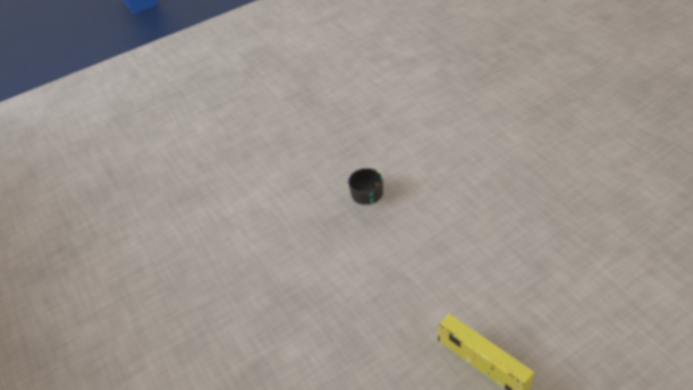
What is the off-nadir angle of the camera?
44°
